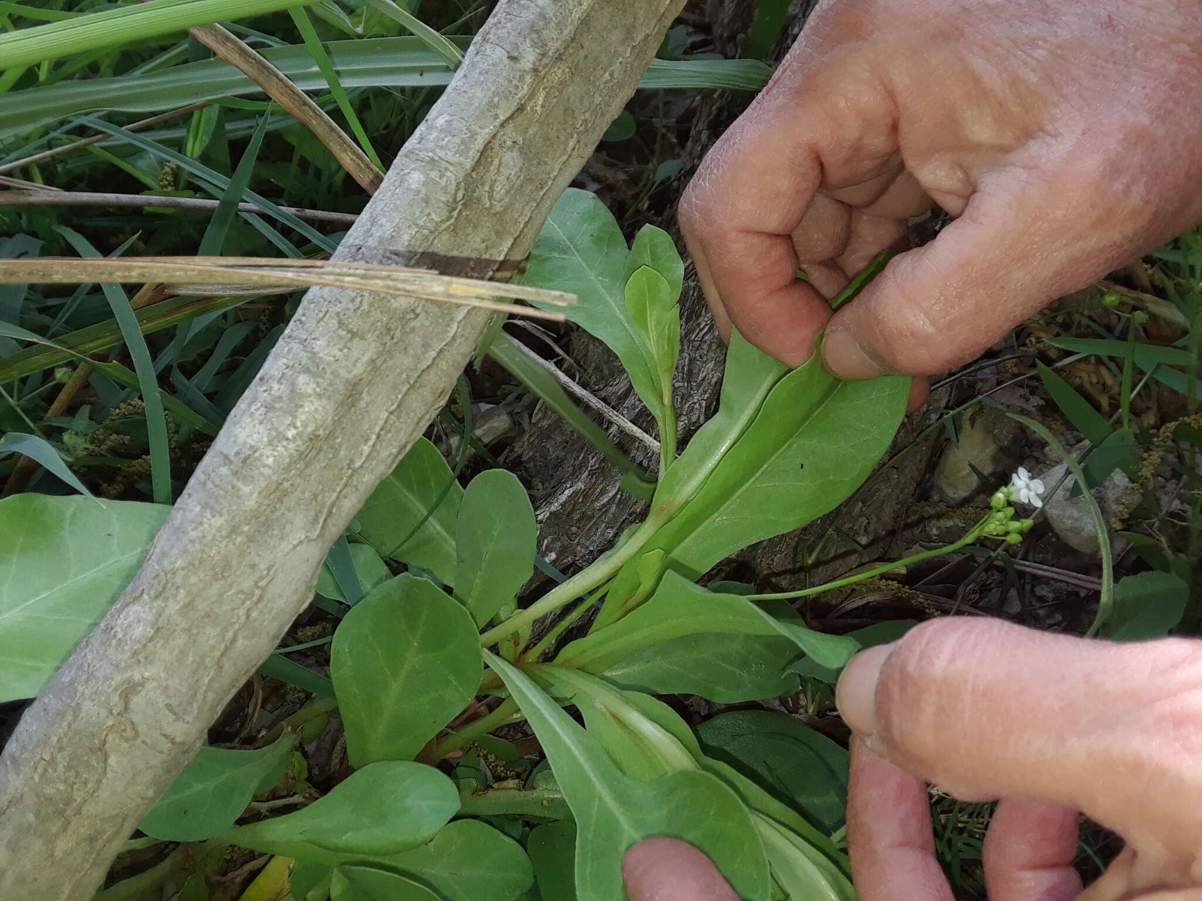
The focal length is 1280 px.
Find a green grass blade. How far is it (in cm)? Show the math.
Pixel: (141, 370)
Opposite edges: (78, 233), (169, 502)
Size in pixels = √((169 - 78)² + (502 - 233)²) = 284 px
Physical size ≈ 8.0 cm
Distance from the camera = focal length · physical size / size in pixels = 1280 · 8.0 / 284 = 36.1 cm
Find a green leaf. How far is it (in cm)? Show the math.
Pixel: (695, 619)
Opposite edges: (560, 653), (854, 640)
Size in pixels = √((854 - 560)² + (653 - 640)²) = 294 px
Physical size ≈ 8.0 cm
Distance from the camera = focal length · physical size / size in pixels = 1280 · 8.0 / 294 = 34.8 cm
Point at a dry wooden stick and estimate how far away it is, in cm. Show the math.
Pixel: (291, 102)
Opposite edges: (205, 26), (380, 182)
Size in pixels = √((380 - 205)² + (182 - 26)²) = 234 px
Physical size ≈ 6.7 cm
Distance from the camera = focal length · physical size / size in pixels = 1280 · 6.7 / 234 = 36.6 cm
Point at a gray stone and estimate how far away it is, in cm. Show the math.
Pixel: (1077, 508)
Opposite edges: (1052, 528), (1127, 477)
Size in pixels = √((1127 - 1052)² + (528 - 477)²) = 91 px
Physical size ≈ 3.6 cm
Distance from the camera = focal length · physical size / size in pixels = 1280 · 3.6 / 91 = 50.6 cm
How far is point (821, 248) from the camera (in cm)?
42.5
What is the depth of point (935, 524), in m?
0.518
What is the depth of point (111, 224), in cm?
47.4
